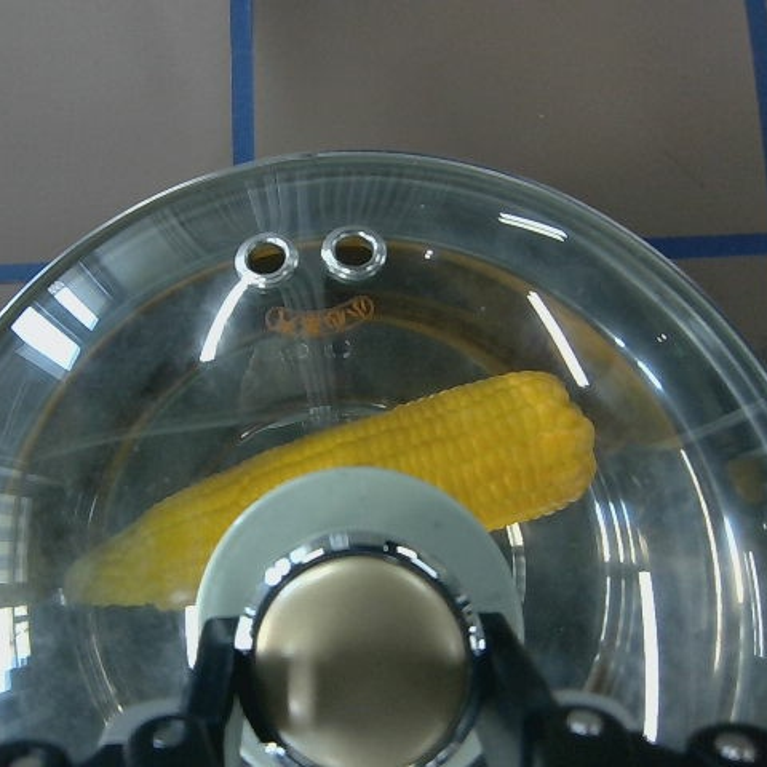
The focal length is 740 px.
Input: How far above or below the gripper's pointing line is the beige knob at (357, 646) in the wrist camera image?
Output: 0.013 meters up
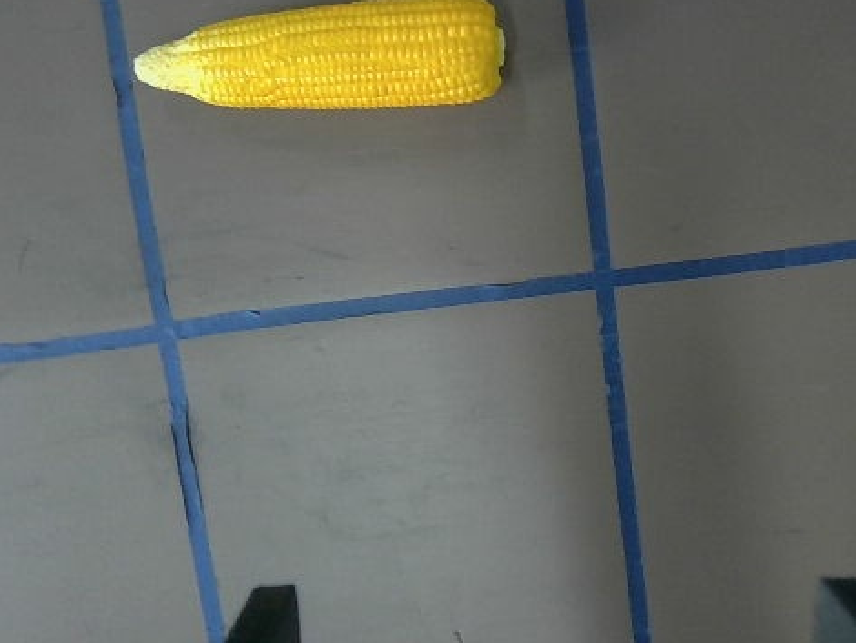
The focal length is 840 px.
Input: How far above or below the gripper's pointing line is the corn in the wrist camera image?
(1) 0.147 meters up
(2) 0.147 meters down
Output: 1
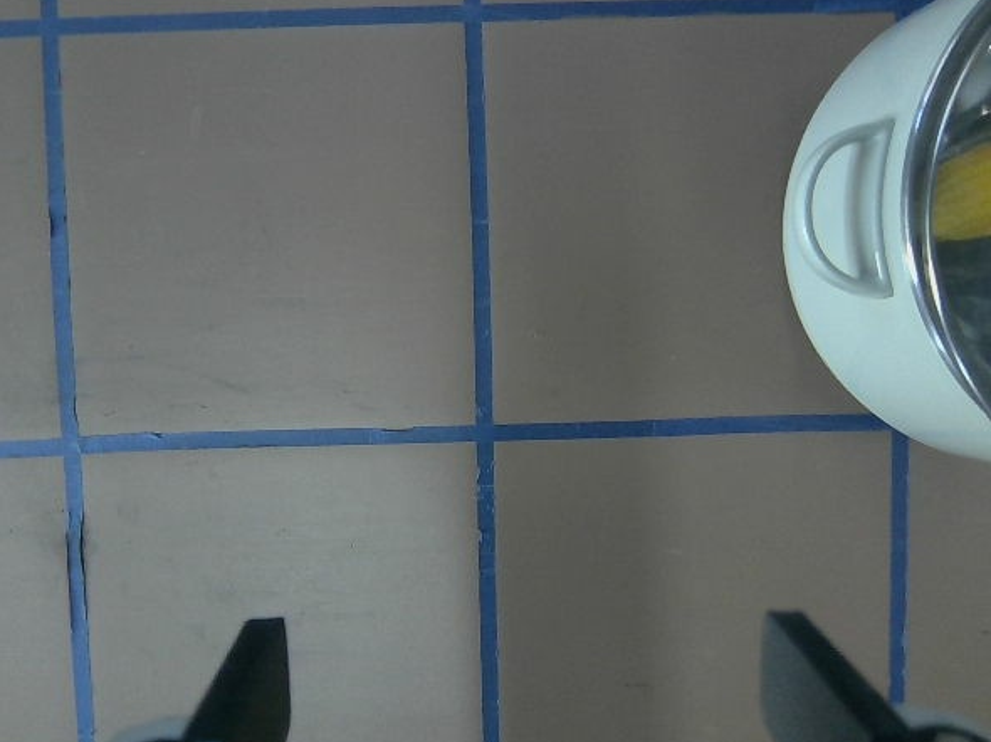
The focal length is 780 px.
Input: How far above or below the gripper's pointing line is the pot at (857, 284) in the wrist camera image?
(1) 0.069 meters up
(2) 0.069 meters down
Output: 1
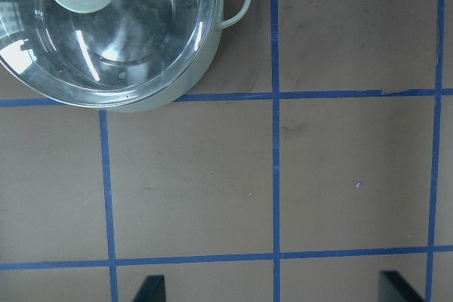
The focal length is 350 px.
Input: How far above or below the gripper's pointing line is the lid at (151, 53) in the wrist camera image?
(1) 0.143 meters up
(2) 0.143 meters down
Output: 1
